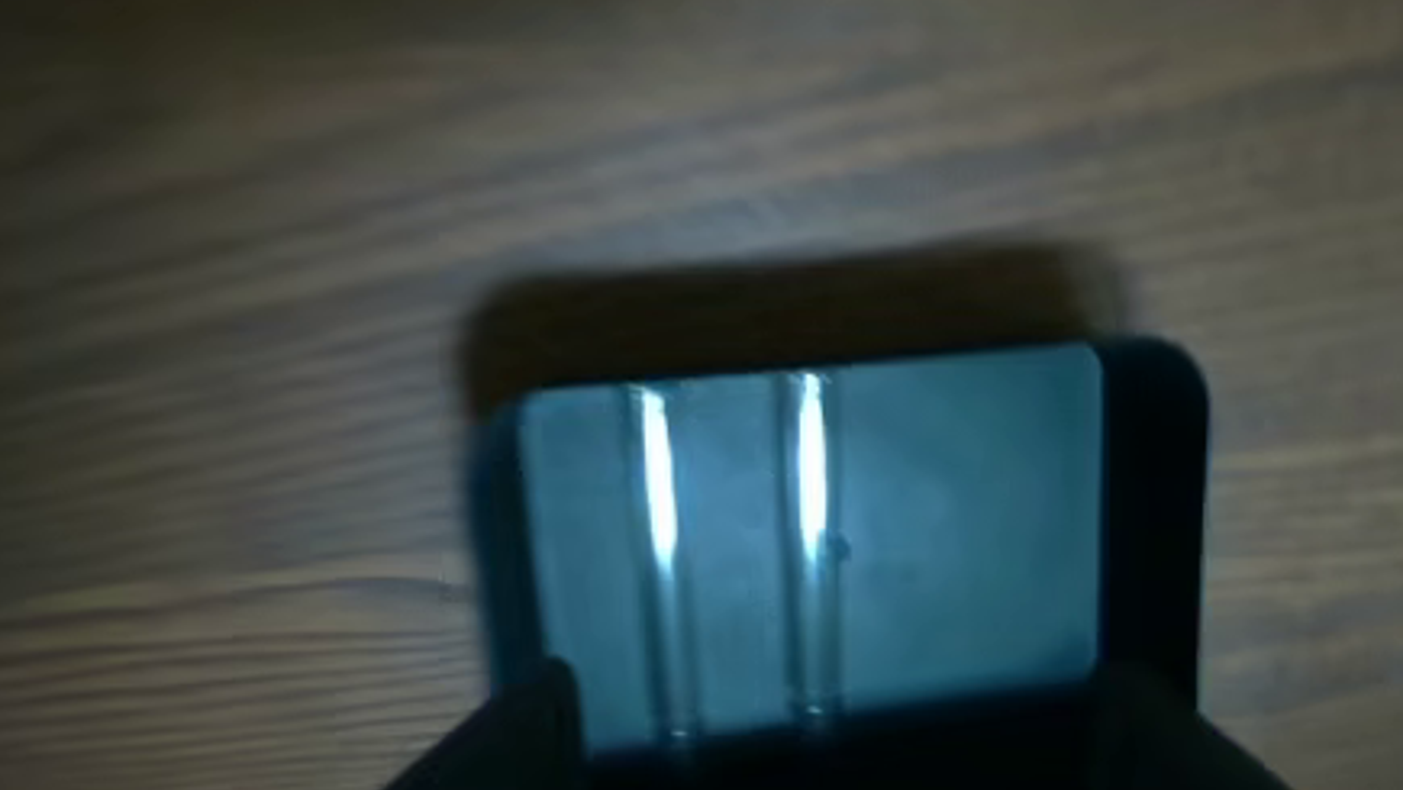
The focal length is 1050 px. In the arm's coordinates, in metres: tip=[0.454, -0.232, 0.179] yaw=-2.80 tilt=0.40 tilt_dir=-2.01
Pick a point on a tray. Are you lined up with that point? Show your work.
Tray: at (1143, 530)
Going straight down, the gripper lands at: (673, 343)
Error right in the picture ≈ 0.129 m
Error up in the picture ≈ -0.055 m
Picture right, in the arm's axes = (cos(yaw), sin(yaw)) = (cos(-2.80), sin(-2.80)) = (-0.942, -0.335)
Picture up, in the arm's axes = (-sin(yaw), cos(yaw)) = (0.335, -0.942)
Move = error right × picture right + error up × picture up = 0.129 × (-0.942, -0.335) + (-0.055) × (0.335, -0.942) = (-0.140, 0.009) m
Goal = tip + move = (0.454, -0.232) + (-0.140, 0.009) = (0.314, -0.223) m
Length of the move = √((-0.140)² + 0.009²) = 0.140 m
Lined up (within 0.02 m)? 0.140 ≥ 0.02, so no
